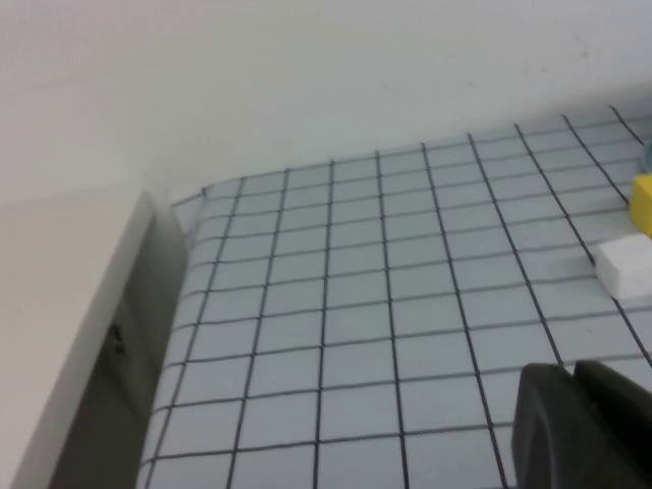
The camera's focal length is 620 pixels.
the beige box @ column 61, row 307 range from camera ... 485 mm
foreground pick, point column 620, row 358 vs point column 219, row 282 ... point column 620, row 358
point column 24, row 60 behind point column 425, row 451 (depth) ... 233 mm
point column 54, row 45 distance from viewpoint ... 557 mm
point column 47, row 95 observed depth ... 585 mm
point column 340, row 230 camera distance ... 522 mm
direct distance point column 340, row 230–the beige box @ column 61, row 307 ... 229 mm
